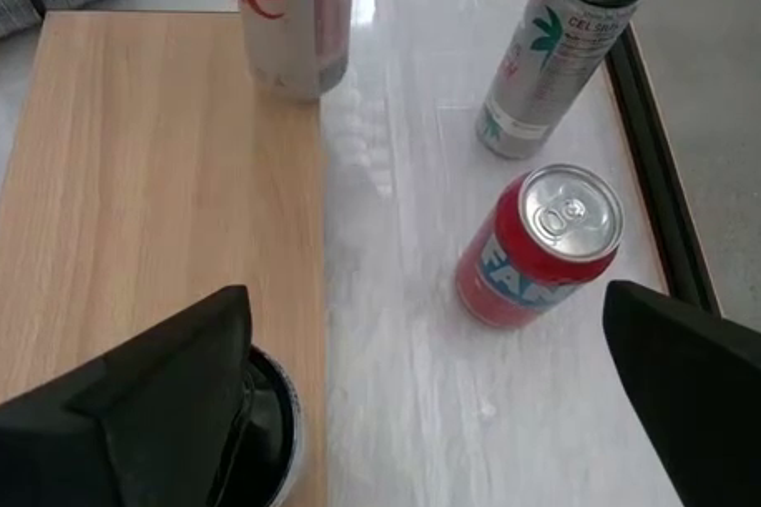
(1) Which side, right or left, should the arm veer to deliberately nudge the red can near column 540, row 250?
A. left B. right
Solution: B
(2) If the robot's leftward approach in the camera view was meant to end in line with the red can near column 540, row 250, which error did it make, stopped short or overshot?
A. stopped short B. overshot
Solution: B
